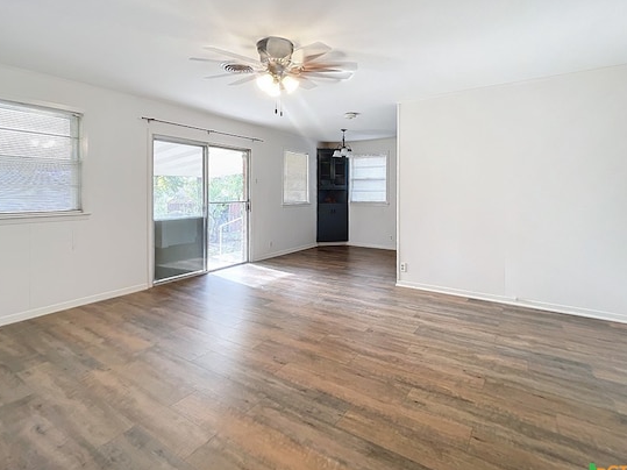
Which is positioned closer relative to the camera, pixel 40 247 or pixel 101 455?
pixel 101 455

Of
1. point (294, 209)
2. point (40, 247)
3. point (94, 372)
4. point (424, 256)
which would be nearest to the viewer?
point (94, 372)

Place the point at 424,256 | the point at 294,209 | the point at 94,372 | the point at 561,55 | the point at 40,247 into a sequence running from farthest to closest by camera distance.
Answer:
the point at 294,209
the point at 424,256
the point at 40,247
the point at 561,55
the point at 94,372

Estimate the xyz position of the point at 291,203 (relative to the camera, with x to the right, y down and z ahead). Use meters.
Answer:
(-0.49, -0.74, 7.24)

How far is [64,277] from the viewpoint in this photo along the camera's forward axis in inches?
146

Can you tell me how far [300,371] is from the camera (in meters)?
2.40

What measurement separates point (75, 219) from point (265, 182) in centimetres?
333

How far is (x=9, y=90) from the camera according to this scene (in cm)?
318

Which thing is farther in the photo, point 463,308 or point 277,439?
point 463,308

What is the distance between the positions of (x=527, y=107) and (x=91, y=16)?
4162 mm

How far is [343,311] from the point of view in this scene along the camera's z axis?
3.65 m

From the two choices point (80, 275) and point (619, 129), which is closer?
point (619, 129)

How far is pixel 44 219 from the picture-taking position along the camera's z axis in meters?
3.51

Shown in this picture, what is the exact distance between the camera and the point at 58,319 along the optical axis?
11.3 feet

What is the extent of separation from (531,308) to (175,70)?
4616 millimetres

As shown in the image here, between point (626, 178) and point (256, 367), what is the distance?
12.7 ft

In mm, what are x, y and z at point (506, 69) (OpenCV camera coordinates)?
(1954, -1682, 3171)

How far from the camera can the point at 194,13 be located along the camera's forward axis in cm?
218

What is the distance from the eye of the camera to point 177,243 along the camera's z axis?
4.97 meters

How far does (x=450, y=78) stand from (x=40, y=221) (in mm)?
4686

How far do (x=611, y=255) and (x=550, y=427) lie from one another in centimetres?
239

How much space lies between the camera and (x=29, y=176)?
339 cm

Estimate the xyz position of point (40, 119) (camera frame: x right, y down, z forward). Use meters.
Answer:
(-2.90, -1.24, 3.43)
